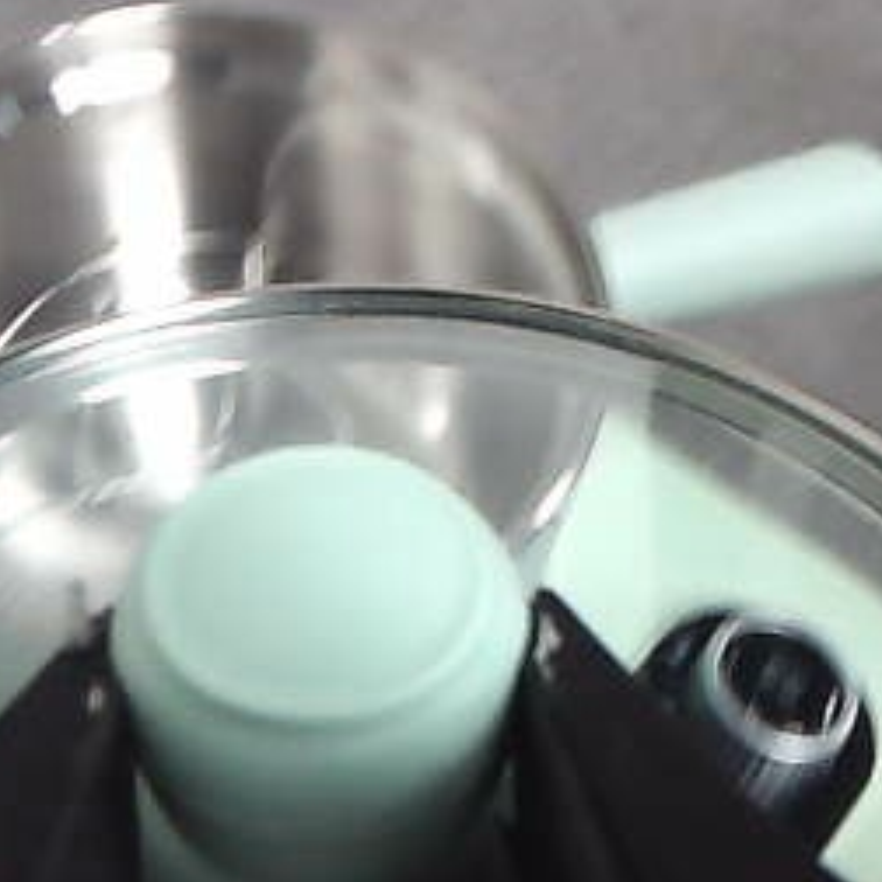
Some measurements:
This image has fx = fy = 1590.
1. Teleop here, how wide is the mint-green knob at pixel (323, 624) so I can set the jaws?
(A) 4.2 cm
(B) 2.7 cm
(B)
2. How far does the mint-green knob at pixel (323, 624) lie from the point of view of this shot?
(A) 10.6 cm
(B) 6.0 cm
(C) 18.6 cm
(A)
